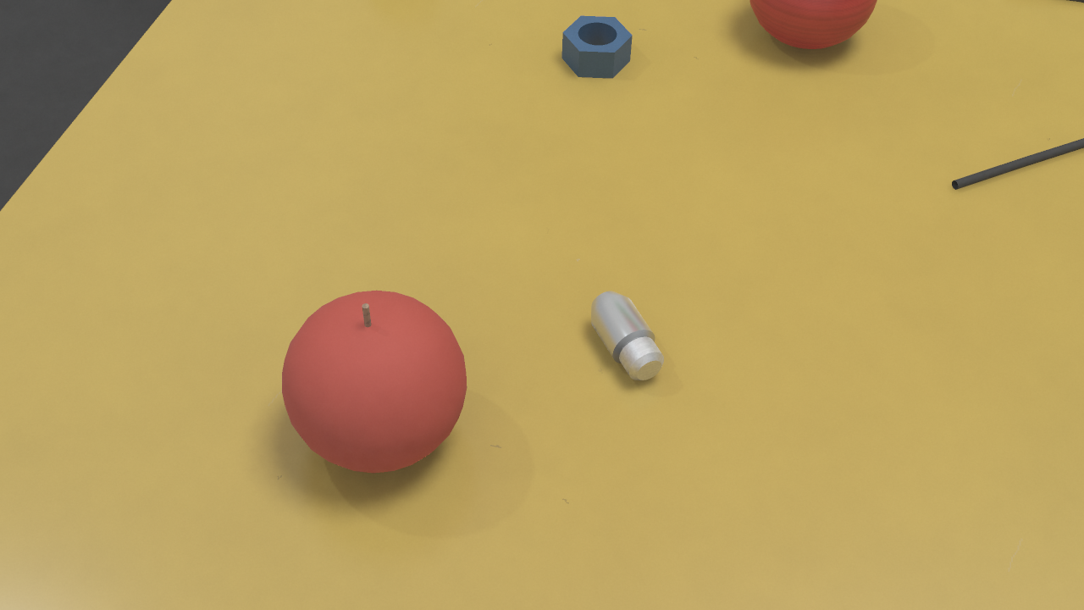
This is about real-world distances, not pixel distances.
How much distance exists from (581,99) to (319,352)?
0.256 m

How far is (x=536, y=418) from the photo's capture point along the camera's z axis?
51.4cm

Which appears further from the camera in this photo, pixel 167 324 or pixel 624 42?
pixel 624 42

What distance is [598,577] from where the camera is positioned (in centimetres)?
46.4

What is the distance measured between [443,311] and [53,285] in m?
0.175

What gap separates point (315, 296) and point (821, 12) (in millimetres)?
300

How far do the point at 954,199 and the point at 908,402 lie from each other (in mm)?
134

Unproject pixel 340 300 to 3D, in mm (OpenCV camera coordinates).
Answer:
(-77, -2, 475)

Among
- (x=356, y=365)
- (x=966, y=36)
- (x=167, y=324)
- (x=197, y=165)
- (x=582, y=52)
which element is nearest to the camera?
(x=356, y=365)

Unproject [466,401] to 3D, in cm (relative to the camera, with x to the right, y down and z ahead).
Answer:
(-3.1, 4.0, 51.9)

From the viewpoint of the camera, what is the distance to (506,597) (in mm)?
458

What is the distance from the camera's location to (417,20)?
70.1cm

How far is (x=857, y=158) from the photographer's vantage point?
62.8cm

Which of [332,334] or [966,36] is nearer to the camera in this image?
[332,334]

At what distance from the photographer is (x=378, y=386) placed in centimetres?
44.9

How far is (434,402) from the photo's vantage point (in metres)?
0.460

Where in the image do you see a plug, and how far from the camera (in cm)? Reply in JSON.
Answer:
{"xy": [626, 335], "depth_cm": 52.0}

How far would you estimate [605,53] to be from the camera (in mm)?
656
